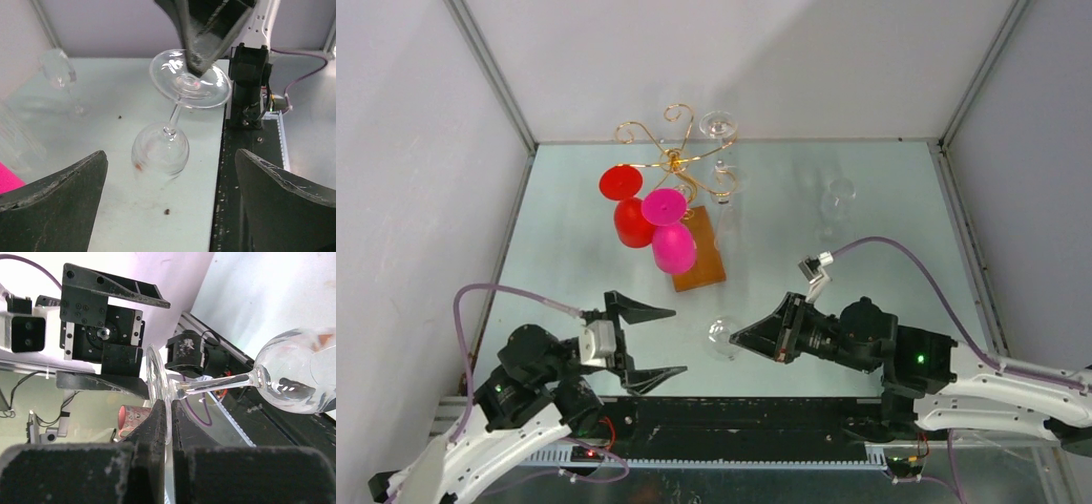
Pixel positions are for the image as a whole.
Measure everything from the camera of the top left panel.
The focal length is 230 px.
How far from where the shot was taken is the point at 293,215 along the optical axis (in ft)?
0.248

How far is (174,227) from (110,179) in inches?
6.49

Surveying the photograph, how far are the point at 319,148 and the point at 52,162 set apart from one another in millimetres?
581

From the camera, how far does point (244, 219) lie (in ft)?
1.217

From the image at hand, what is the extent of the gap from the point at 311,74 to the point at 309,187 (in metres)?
0.684

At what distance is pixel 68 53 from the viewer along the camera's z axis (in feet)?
3.251

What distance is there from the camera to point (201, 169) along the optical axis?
1.494ft

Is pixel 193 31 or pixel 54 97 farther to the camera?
pixel 54 97

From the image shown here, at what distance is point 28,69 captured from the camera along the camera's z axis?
0.856m

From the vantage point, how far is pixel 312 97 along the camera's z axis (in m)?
0.567

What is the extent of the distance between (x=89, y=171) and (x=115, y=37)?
0.864 meters

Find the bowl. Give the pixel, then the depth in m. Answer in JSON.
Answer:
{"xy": [160, 152], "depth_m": 0.239}

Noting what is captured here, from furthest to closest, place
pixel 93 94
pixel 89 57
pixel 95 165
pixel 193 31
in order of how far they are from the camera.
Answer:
pixel 89 57, pixel 93 94, pixel 193 31, pixel 95 165

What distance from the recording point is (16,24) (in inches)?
31.33

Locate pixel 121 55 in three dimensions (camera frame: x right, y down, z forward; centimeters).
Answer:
(-19.2, -28.9, 93.5)

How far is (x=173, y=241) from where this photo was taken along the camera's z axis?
1.191ft

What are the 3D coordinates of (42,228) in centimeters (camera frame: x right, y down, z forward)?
(-4.3, 3.5, 7.7)

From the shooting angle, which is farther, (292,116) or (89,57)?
(89,57)
